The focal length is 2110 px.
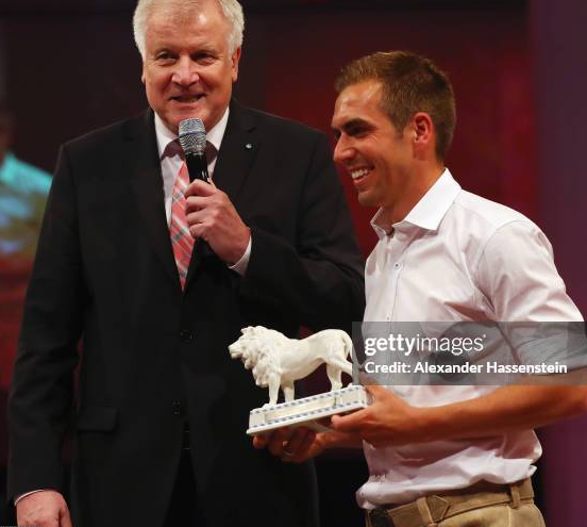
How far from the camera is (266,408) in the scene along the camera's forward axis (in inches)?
136

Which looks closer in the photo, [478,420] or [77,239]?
[478,420]

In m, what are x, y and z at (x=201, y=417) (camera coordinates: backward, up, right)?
(-4.08, -0.30, -0.18)

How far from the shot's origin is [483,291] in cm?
348

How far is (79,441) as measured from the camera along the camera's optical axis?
170 inches

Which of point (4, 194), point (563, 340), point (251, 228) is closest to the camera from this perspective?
point (563, 340)

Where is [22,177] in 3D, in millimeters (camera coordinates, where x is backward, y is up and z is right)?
(-9483, 387, -1215)

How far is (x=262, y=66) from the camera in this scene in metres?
9.65

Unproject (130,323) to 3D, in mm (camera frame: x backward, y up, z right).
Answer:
(-4231, -119, -327)

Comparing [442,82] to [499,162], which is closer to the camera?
[442,82]

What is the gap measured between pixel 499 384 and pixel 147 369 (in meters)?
0.98

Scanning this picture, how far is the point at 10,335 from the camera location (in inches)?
369

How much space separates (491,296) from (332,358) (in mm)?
284

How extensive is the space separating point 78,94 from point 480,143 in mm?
1830

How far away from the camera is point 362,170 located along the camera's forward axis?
3.88 meters

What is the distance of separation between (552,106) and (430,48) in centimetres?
150

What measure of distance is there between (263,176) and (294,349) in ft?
3.11

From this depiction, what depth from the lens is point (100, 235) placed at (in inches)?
172

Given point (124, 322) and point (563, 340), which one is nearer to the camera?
point (563, 340)

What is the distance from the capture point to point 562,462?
827cm

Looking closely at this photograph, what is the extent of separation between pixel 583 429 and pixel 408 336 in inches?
179

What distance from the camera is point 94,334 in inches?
170

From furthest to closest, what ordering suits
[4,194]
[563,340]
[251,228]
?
[4,194]
[251,228]
[563,340]
